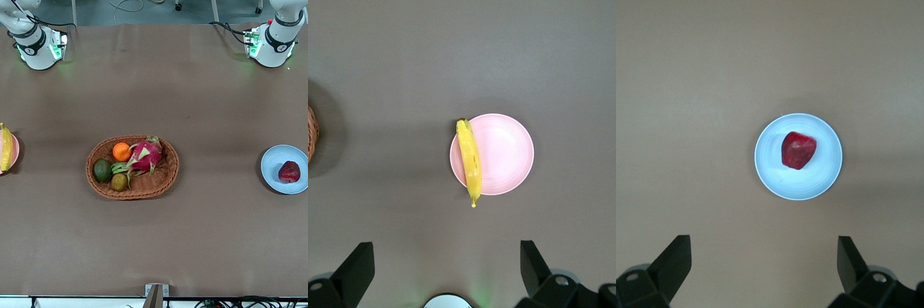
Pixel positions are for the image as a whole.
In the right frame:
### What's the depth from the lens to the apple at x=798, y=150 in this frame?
51.7 centimeters

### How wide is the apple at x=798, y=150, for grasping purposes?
6.9 centimeters

